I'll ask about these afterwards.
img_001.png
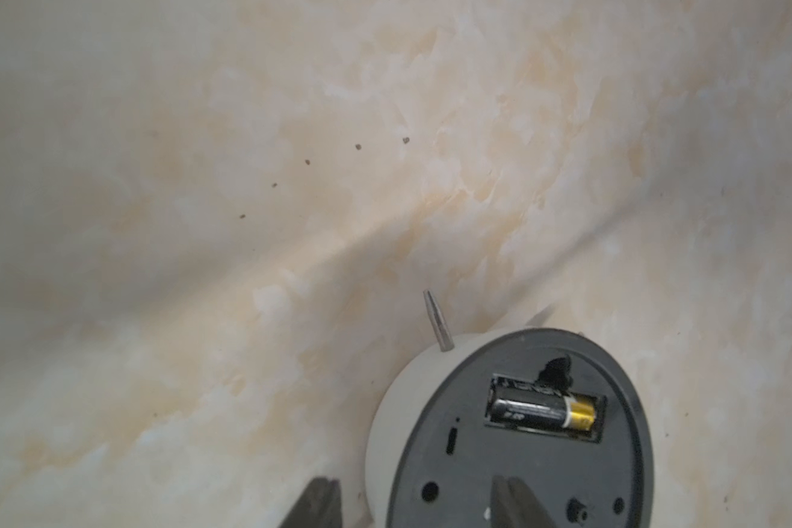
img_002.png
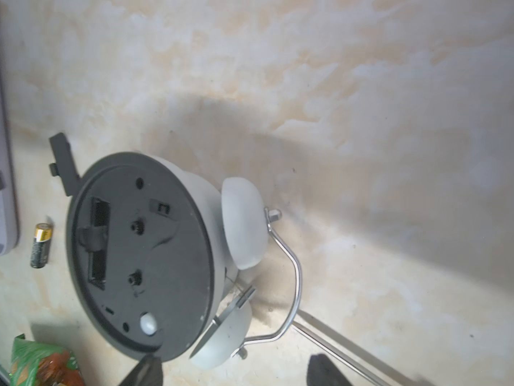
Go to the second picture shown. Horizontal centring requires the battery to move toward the right.
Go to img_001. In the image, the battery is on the right.
